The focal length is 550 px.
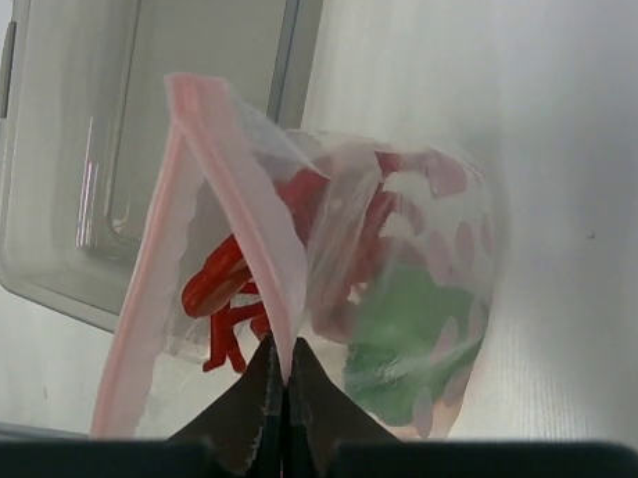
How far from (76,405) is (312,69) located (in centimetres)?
44.5

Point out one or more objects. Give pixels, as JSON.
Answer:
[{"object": "pink zipper", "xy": [150, 293]}]

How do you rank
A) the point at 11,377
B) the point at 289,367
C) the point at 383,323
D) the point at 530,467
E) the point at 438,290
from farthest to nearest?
the point at 11,377, the point at 438,290, the point at 383,323, the point at 289,367, the point at 530,467

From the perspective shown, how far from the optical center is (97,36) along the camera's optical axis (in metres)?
0.573

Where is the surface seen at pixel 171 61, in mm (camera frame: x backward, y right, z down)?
(-541, -146, -175)

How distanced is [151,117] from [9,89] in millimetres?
135

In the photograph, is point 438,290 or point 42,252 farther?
point 42,252

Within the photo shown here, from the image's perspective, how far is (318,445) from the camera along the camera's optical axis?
0.245 feet

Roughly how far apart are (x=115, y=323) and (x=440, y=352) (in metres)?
0.270

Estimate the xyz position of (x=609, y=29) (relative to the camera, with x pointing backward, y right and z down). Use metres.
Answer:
(-0.387, 0.197, -0.142)

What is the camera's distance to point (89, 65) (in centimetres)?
57.3

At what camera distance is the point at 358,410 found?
9.1cm

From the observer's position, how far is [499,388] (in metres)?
0.407

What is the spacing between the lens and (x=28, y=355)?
629 mm

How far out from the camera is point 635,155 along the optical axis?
14.87 inches

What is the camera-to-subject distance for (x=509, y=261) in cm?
40.8

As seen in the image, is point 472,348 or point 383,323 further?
point 472,348

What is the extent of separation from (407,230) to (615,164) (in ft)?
0.479
